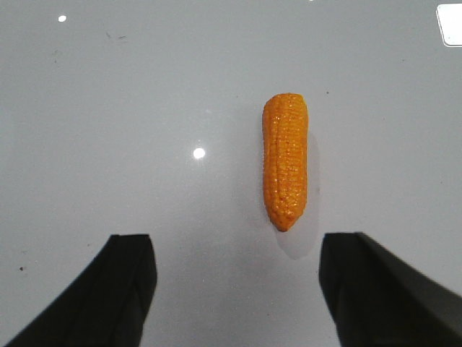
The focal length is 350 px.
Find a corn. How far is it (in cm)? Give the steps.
Pixel: (284, 111)
Opposite edges: (285, 94), (285, 230)
Span in pixels = 230 - 94 = 136 px
Actual span ≈ 13.0 cm
Depth = focal length × actual span / span in pixels = 350 × 13.0 / 136 = 33.5 cm
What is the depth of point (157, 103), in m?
0.412
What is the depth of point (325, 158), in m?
0.352
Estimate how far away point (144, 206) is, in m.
0.350
